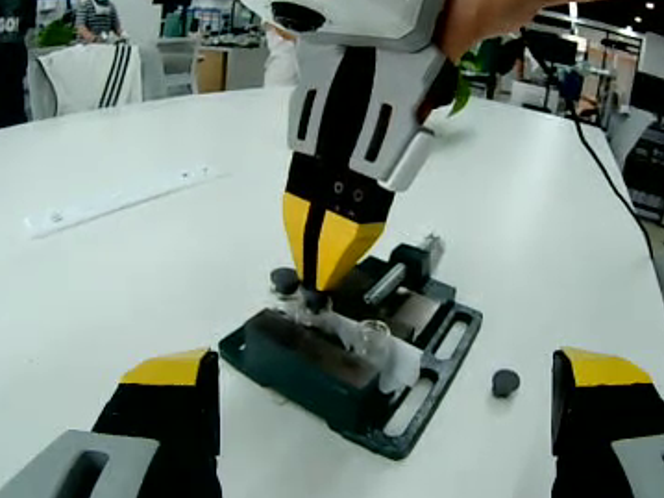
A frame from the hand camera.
> Please verify whether the lens is less than 40 in from the spot at x=241, y=217.
Yes.
> What's the camera depth reading for the spot at x=452, y=384, in inches? Digits only.
10.1
> From this vantage point, how far off is the spot at x=87, y=71, in inches? Digits only.
34.7
> Can you tell how far the spot at x=557, y=132 is from the camera, in inches? Digits only.
46.1
> What's the range from the camera to the spot at x=98, y=382, in inches? Digits only.
8.6
